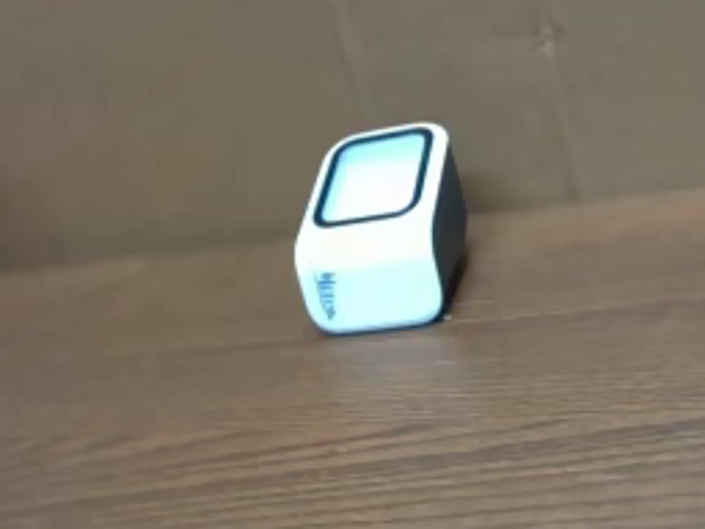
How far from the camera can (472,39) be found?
0.609m

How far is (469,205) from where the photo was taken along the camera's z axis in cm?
67.1

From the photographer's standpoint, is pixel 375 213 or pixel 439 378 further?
pixel 375 213

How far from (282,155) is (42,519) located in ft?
1.106

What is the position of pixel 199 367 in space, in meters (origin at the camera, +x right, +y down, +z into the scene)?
(-0.095, 0.066, 0.586)

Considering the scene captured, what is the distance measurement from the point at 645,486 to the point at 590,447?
0.122 feet

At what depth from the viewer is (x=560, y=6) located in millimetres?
573

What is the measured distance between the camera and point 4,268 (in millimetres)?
914

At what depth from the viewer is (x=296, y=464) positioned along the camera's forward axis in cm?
45.5

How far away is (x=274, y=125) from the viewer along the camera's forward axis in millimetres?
709

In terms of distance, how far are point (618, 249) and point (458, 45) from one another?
0.600 ft

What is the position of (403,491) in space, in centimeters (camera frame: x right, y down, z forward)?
(2.4, 10.3, 40.6)

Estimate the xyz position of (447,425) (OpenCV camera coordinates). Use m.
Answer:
(0.048, 0.080, 0.441)

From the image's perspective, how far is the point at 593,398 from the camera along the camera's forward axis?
0.421 metres

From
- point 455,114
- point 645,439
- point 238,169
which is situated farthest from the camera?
point 238,169

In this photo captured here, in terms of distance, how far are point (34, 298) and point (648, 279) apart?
530 mm

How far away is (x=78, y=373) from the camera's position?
63.6 centimetres

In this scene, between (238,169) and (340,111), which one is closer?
(340,111)

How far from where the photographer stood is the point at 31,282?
851 mm

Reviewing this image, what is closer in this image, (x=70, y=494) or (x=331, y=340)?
(x=70, y=494)

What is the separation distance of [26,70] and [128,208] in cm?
13.9

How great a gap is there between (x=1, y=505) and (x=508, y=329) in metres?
0.292

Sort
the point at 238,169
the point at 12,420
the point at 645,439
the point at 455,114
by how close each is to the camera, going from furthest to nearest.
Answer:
1. the point at 238,169
2. the point at 455,114
3. the point at 12,420
4. the point at 645,439
